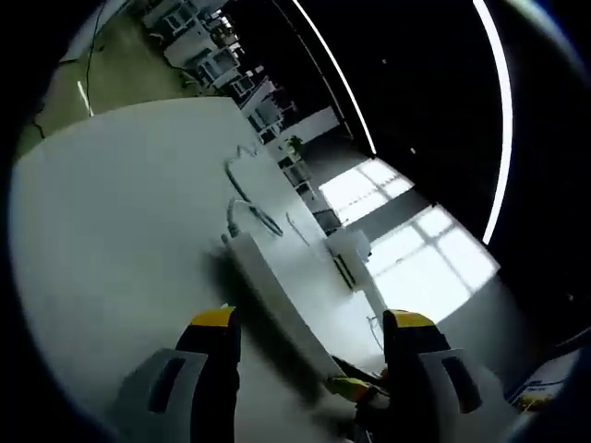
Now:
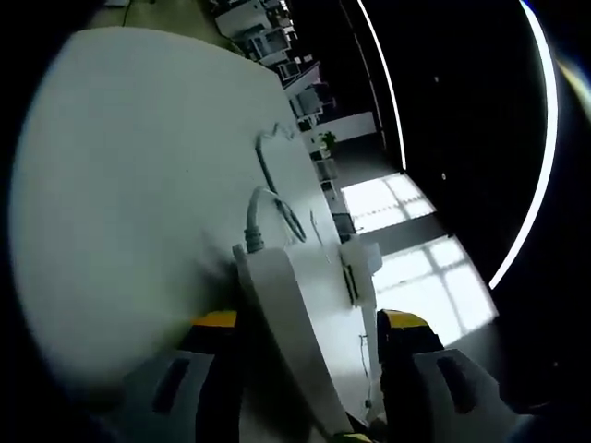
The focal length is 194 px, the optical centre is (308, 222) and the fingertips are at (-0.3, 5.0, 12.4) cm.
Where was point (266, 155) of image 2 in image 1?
[235, 174]
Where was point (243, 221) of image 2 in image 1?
[224, 221]
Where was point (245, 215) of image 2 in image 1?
[225, 218]
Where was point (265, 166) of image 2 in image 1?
[236, 183]
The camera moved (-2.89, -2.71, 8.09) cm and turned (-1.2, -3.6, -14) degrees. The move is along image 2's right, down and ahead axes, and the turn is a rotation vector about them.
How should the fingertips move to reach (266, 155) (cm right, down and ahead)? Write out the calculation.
Match in image 1: (235, 174)
Lens distortion: small
Corrected for the turn = (235, 174) rotated by (1.2, 3.6, 14) degrees = (262, 156)
Disparity in x = 262 - 266 = -4 px, too small to triangulate
Depth ≈ 29.7 cm
Right of the camera ≈ -6.9 cm
Down from the camera ≈ -10.8 cm
From the fingertips = (right, down, depth) - fingertips = (-6.9, -10.8, 29.7) - (-0.3, 5.0, 12.4) = (-6.6, -15.8, 17.3) cm
Would closing now pinch that exact spot? no
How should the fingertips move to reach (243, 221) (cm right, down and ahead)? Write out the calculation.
Match in image 1: (224, 221)
Lens distortion: too large to triangulate
Depth ≈ 17.7 cm
Right of the camera ≈ -6.2 cm
Down from the camera ≈ -0.1 cm
From the fingertips = (right, down, depth) - fingertips = (-6.2, -0.1, 17.7) - (-0.3, 5.0, 12.4) = (-5.9, -5.1, 5.3) cm
Would closing now pinch that exact spot? no
